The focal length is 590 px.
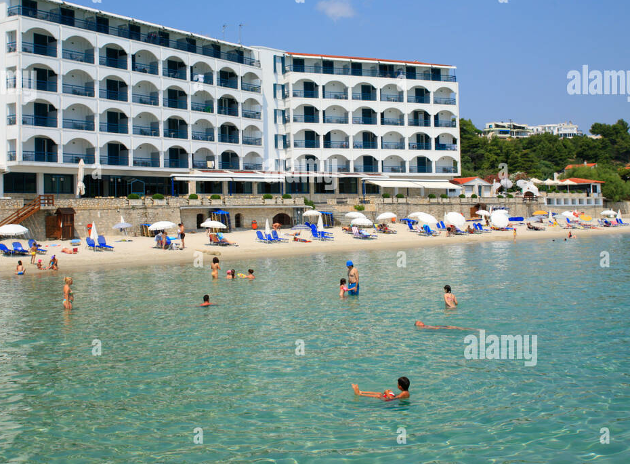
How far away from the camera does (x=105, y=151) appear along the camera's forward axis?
4971 centimetres

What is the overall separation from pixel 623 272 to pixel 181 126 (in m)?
39.8

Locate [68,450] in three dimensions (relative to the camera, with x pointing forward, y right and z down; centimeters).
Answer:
(924, -384, 339)

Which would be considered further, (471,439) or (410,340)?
(410,340)

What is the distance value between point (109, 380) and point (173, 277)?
16.3m

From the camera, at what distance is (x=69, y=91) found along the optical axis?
47.0 meters

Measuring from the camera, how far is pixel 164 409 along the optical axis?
11.0 m

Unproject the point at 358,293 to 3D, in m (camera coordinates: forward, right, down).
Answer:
(23.33, 1.71, 2.40)

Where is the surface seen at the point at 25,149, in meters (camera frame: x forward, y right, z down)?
(44.37, -22.23, -6.32)

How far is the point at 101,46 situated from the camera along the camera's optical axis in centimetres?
4837

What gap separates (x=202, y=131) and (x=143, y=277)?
30495mm

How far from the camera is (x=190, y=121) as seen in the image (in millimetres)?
55003

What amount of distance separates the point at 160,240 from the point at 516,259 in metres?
22.2

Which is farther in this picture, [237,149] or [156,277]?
[237,149]

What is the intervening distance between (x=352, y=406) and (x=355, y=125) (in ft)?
187

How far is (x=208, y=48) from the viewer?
57.7 metres

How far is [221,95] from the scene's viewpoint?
5742 centimetres

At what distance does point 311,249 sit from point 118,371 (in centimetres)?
2715

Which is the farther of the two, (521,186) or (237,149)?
(521,186)

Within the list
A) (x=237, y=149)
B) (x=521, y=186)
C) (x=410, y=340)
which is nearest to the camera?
(x=410, y=340)

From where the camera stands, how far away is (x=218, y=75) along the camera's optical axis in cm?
5796

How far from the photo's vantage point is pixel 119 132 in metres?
50.2

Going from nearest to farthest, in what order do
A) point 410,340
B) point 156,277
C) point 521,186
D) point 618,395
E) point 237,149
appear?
point 618,395, point 410,340, point 156,277, point 237,149, point 521,186
